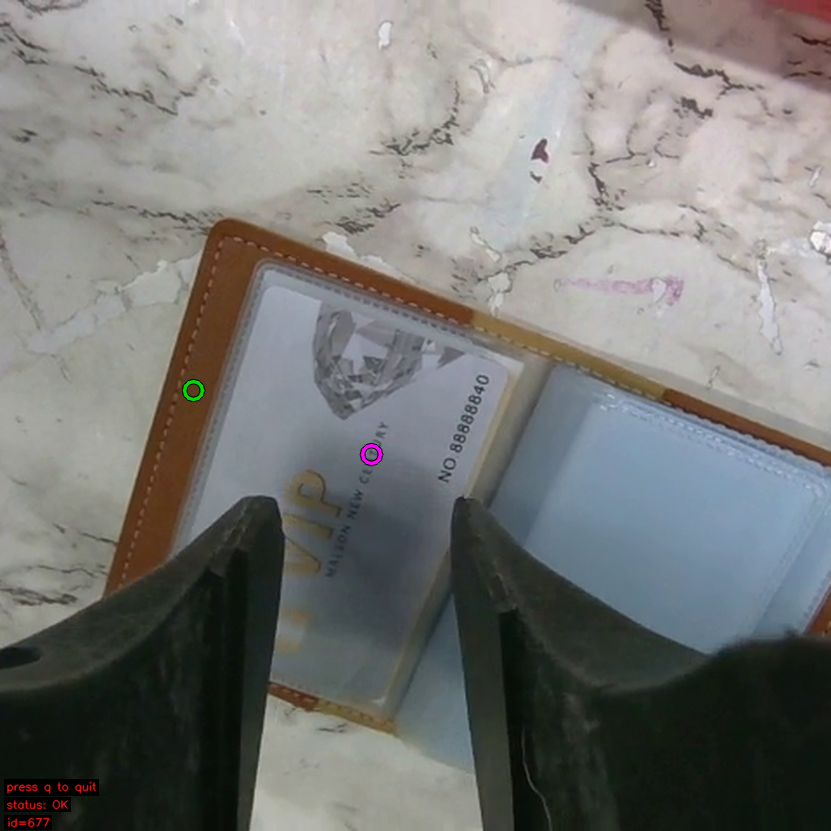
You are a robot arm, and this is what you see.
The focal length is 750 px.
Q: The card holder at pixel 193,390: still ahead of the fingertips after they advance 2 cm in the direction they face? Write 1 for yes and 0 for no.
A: 1
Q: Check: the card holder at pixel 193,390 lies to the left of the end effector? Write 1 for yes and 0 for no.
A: 1
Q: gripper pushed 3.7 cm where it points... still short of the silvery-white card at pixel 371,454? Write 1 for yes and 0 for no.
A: 0
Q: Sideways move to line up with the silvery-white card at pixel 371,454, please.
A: Roughly 0.1 cm right.
